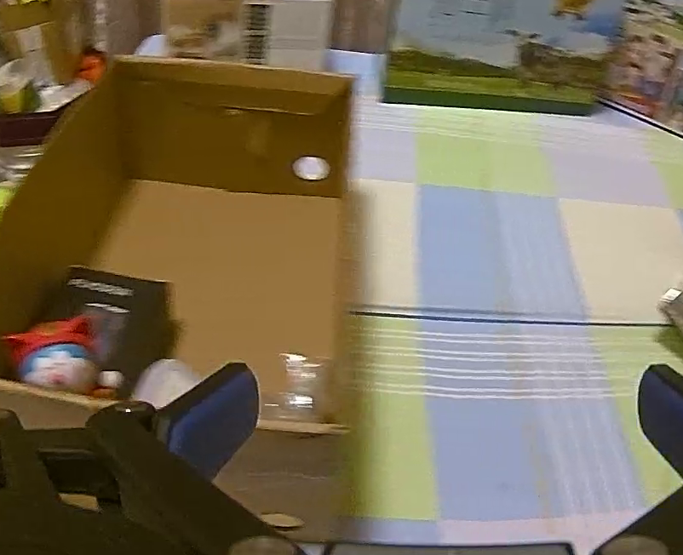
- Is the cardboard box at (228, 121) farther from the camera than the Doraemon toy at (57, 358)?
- yes
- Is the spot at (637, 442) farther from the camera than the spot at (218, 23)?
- no
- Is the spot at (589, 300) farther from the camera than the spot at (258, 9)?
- no
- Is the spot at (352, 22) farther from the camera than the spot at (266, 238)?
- yes
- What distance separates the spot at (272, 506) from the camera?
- 31.3 centimeters
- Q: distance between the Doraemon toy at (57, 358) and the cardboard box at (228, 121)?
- 29.0 centimeters
